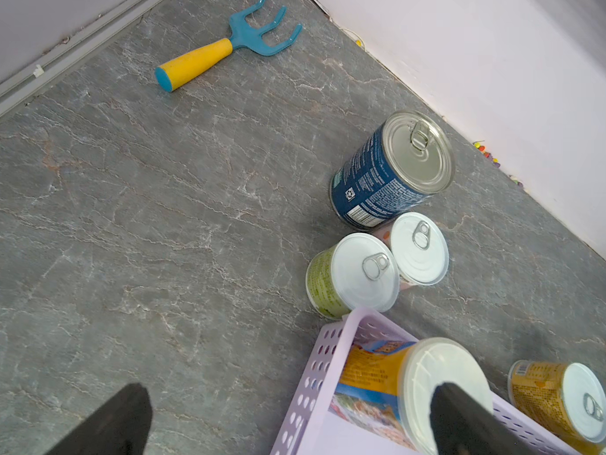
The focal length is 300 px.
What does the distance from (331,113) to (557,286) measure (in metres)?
0.440

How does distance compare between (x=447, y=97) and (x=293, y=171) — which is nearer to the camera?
(x=293, y=171)

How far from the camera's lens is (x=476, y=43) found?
0.445m

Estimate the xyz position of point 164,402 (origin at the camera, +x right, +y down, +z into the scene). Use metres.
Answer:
(-0.118, 0.139, 0.243)

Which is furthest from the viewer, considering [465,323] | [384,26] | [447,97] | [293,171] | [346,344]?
[447,97]

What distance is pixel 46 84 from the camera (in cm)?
28.5

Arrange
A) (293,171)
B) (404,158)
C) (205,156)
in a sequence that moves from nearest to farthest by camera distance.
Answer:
(404,158) < (205,156) < (293,171)

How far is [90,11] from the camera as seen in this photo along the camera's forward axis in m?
0.358

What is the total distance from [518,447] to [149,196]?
307mm

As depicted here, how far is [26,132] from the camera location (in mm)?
261

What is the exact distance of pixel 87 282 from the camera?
246 millimetres

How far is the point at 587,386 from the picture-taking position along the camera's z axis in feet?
1.183

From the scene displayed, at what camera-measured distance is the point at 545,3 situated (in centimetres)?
39.0

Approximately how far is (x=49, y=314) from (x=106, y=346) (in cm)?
5.1

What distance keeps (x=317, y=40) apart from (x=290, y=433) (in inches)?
18.52

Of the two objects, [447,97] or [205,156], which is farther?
[447,97]

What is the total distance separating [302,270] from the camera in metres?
0.329

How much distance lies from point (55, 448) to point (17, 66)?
1.382 feet

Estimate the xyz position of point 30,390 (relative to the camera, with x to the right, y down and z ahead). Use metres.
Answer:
(-0.208, 0.116, 0.212)

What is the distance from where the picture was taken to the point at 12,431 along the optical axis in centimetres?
20.2

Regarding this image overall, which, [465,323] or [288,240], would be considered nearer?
[288,240]

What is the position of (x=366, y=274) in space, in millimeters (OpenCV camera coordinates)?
(60, 42, 287)

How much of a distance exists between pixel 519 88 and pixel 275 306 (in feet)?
1.540
